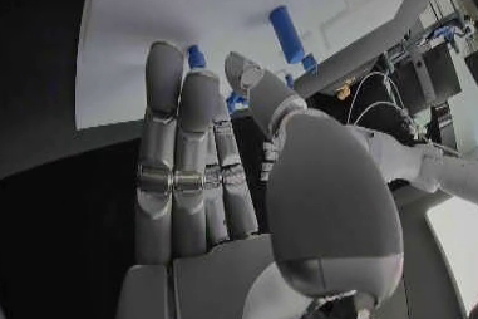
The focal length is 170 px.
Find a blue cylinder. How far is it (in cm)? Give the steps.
Location: (287, 35)
Edge pixels: (276, 7), (297, 61)
Size in pixels = √((297 − 276)² + (61 − 7)²) = 58 px
True size ≈ 4.1 cm
Depth = focal length × true size ÷ size in pixels = 170 × 4.1 ÷ 58 = 12.0 cm
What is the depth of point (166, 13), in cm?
8.4
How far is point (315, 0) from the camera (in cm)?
14.2
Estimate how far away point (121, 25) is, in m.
0.07
